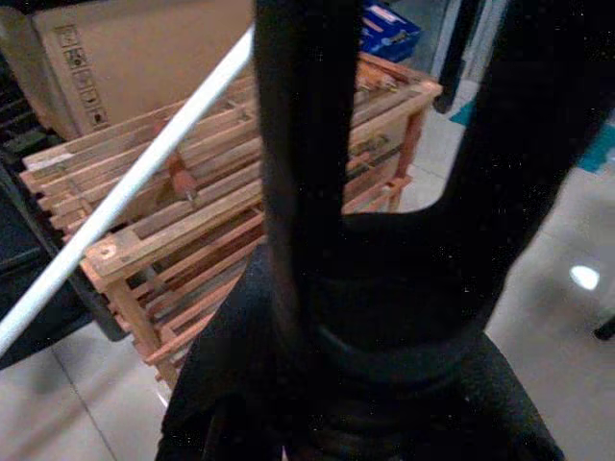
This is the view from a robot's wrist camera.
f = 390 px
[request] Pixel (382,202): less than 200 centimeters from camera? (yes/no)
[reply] yes
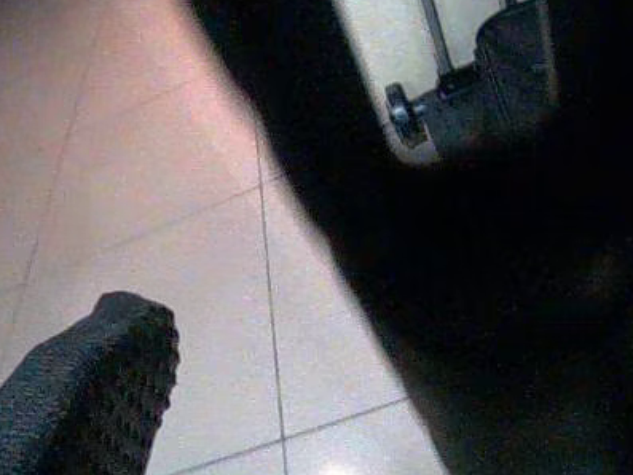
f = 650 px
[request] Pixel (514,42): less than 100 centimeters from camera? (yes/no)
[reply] yes
